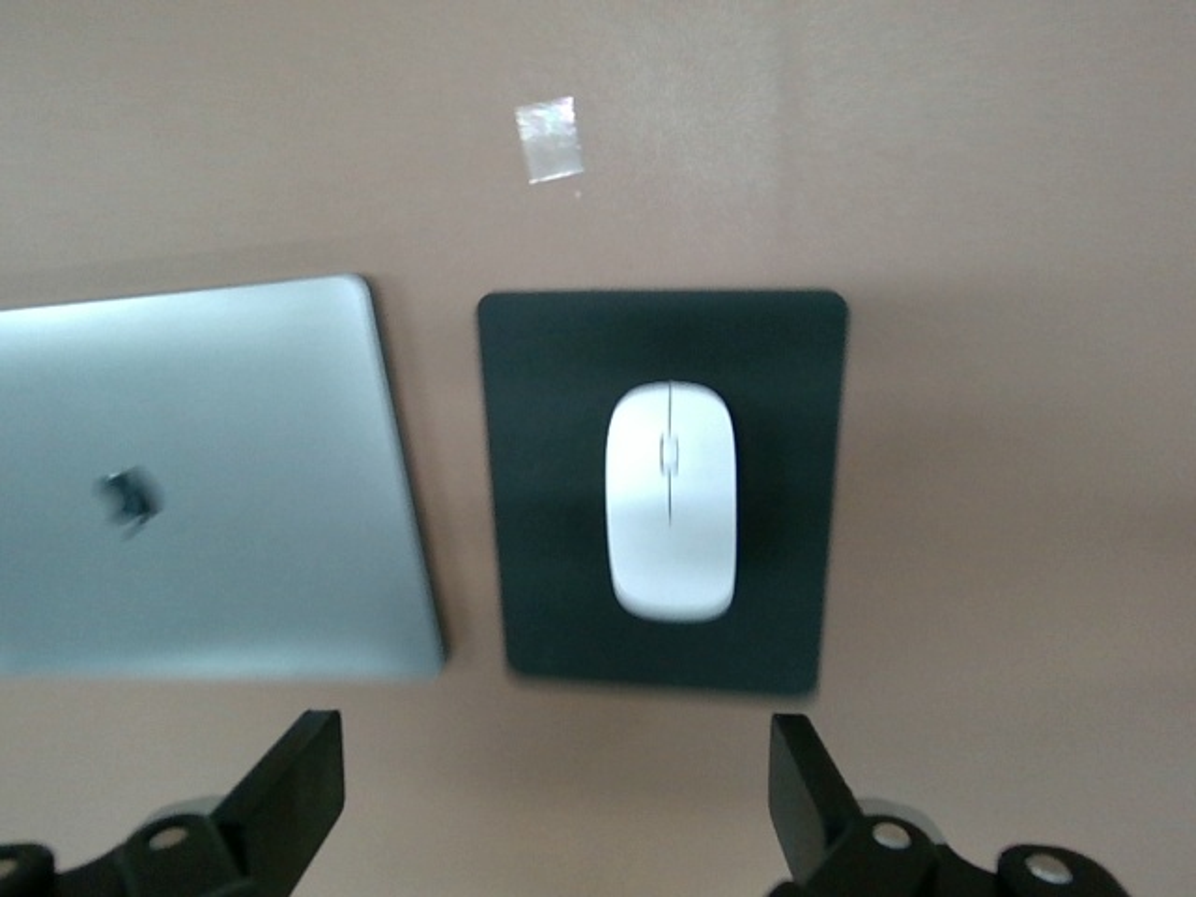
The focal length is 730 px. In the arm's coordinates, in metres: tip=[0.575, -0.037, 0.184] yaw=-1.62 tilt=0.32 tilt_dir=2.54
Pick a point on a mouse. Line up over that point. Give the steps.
Mouse: at (669, 434)
Where the gripper would land: (647, 455)
Gap right in the picture ≈ 0.011 m
Gap up in the picture ≈ 0.010 m
Picture right, in the arm's axes = (cos(yaw), sin(yaw)) = (cos(-1.62), sin(-1.62)) = (-0.049, -0.999)
Picture up, in the arm's axes = (-sin(yaw), cos(yaw)) = (0.999, -0.049)
Move = gap right * picture right + gap up * picture up = 0.011 * (-0.049, -0.999) + 0.010 * (0.999, -0.049) = (0.009, -0.011) m
Target = tip + move = (0.575, -0.037) + (0.009, -0.011) = (0.584, -0.048) m
Length of the move = sqrt(0.009^2 + (-0.011)^2) = 0.014 m
Lined up already (within 0.02 m)? 0.014 < 0.02, so yes
